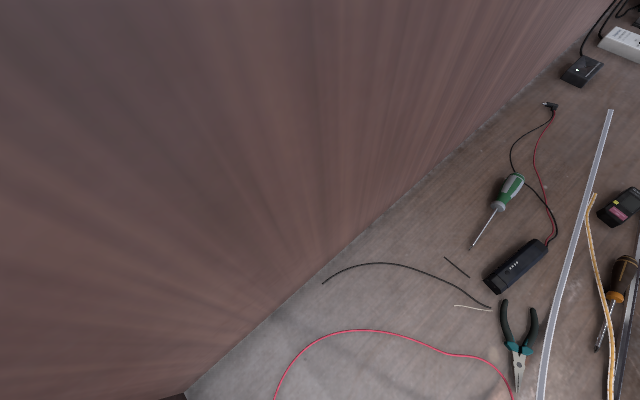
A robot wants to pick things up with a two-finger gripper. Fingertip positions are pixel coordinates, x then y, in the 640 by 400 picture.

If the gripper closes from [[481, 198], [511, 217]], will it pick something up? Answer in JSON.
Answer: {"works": true}

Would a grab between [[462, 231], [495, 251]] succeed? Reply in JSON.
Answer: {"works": false, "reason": "off_balance"}

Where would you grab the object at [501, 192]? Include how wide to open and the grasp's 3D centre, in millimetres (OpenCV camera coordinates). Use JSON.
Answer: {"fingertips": [[486, 194], [515, 208]], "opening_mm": 63, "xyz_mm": [396, 4, 610]}

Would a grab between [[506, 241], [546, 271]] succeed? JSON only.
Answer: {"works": true}

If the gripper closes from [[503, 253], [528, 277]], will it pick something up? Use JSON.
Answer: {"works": true}

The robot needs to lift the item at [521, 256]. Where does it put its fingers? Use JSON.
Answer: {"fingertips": [[501, 254], [527, 278]]}

